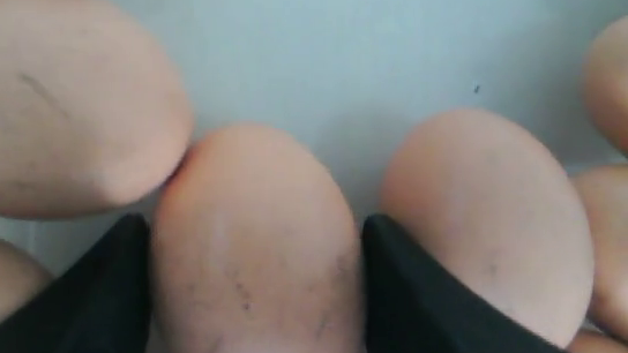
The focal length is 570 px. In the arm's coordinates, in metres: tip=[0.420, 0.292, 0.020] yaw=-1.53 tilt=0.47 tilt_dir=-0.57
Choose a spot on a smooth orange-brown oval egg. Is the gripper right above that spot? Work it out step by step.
Smooth orange-brown oval egg: pixel (603, 185)
Going straight down, the gripper lands at: (254, 254)
Error right in the picture ≈ 0.076 m
Error up in the picture ≈ 0.015 m
Picture right, in the arm's axes = (cos(yaw), sin(yaw)) = (cos(-1.53), sin(-1.53)) = (0.041, -0.999)
Picture up, in the arm's axes = (-sin(yaw), cos(yaw)) = (0.999, 0.041)
Move = error right × picture right + error up × picture up = 0.076 × (0.041, -0.999) + 0.015 × (0.999, 0.041) = (0.018, -0.075) m
New position = tip + move = (0.420, 0.292) + (0.018, -0.075) = (0.438, 0.217) m
Distance to move = √(0.018² + (-0.075)²) = 0.077 m
Lined up (within 0.02 m)? 0.077 ≥ 0.02, so no
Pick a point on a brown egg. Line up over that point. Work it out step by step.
Brown egg: pixel (256, 249)
Going straight down, the gripper lands at: (254, 254)
Error right in the picture ≈ -0.007 m
Error up in the picture ≈ 0.006 m
Picture right, in the arm's axes = (cos(yaw), sin(yaw)) = (cos(-1.53), sin(-1.53)) = (0.041, -0.999)
Picture up, in the arm's axes = (-sin(yaw), cos(yaw)) = (0.999, 0.041)
Move = error right × picture right + error up × picture up = -0.007 × (0.041, -0.999) + 0.006 × (0.999, 0.041) = (0.006, 0.007) m
New position = tip + move = (0.420, 0.292) + (0.006, 0.007) = (0.426, 0.299) m
Distance to move = √(0.006² + 0.007²) = 0.009 m
Lined up before the move (within 0.02 m)? 0.009 < 0.02, so yes
